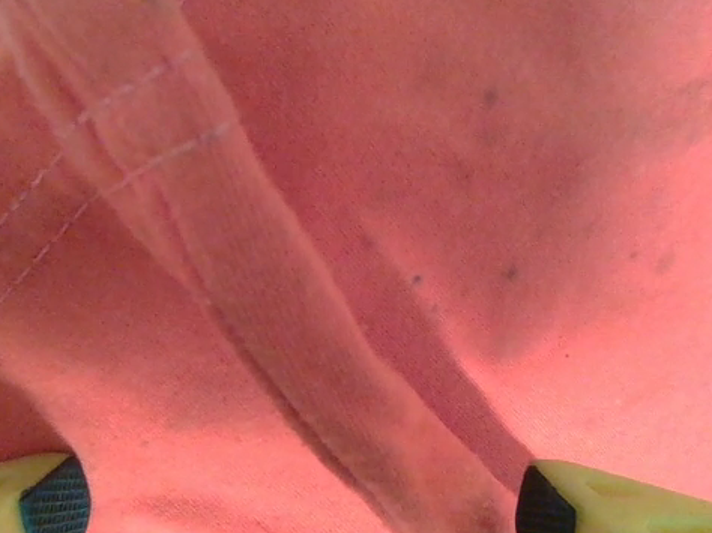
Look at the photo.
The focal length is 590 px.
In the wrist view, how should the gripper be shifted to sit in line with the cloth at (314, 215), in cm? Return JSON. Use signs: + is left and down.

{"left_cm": -0.2, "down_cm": -4.0}

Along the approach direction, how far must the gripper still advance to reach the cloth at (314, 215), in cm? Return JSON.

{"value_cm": 1.5}

